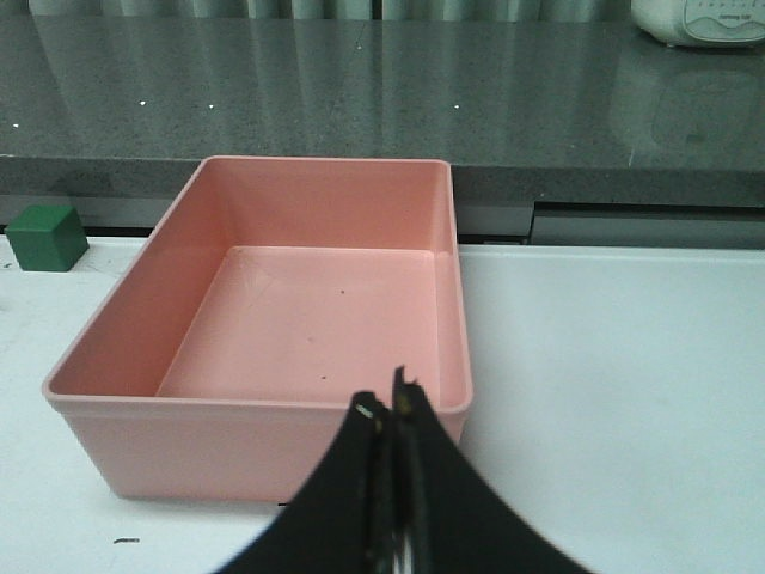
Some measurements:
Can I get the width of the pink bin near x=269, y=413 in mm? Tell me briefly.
The physical width of the pink bin near x=269, y=413 comes out to 238 mm.

